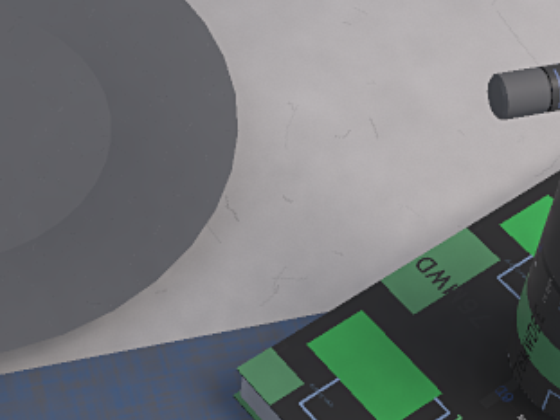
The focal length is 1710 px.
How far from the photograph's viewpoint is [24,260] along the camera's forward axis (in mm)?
653

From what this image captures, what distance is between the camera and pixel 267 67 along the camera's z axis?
2.420 feet

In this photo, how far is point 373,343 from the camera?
2.061ft

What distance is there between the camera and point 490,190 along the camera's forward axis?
70.5cm

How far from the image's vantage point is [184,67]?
0.72 m

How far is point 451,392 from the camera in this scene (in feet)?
2.03

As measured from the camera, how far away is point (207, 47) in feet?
2.37

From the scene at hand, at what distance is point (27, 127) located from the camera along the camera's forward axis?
699 mm

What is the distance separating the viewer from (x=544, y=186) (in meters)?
0.68
